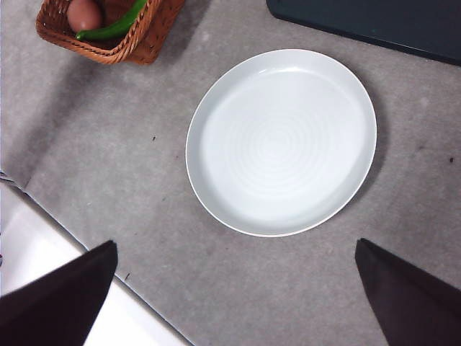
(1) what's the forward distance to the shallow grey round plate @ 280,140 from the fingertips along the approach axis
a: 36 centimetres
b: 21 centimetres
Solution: b
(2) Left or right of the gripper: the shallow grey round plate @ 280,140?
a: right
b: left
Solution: a
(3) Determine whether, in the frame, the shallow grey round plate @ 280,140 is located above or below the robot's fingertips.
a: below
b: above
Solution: b
